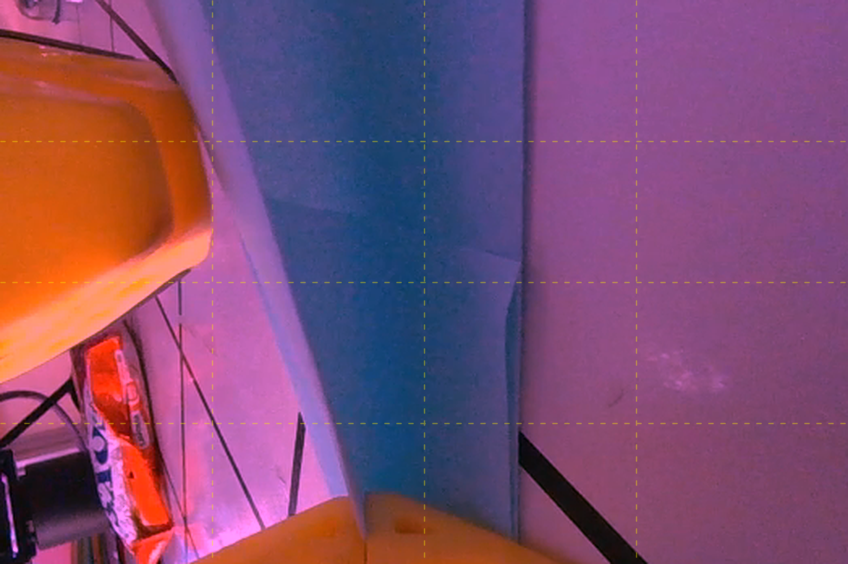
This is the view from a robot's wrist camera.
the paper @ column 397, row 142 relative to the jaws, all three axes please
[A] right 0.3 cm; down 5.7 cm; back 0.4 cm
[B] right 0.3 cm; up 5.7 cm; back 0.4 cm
B
